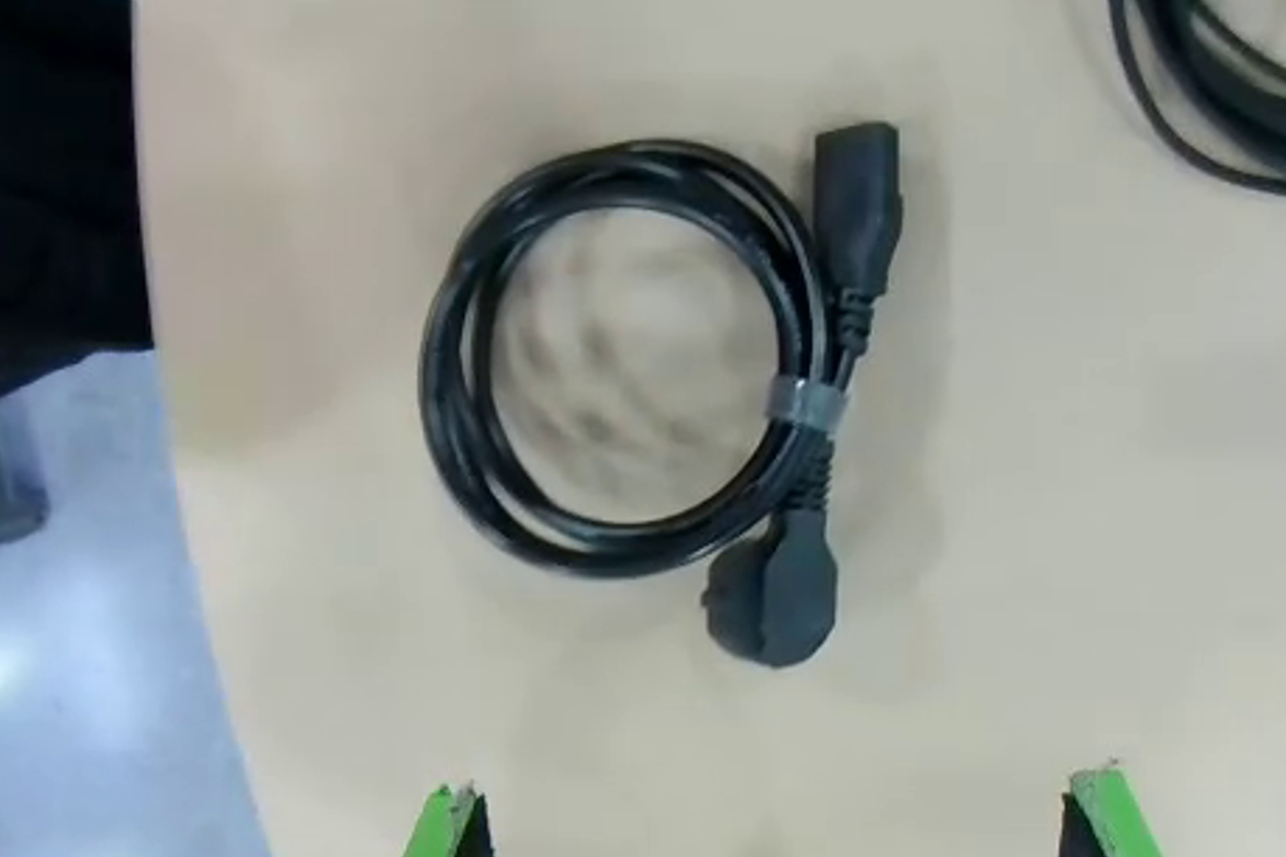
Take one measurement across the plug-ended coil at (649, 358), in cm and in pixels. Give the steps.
Real size ≈ 12.2 cm
Opposite edges: (611, 578), (687, 140)
Apparent size = √((687 − 611)² + (578 − 140)²) = 445 px
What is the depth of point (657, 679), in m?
0.337
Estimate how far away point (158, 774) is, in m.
1.624
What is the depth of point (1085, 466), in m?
0.291
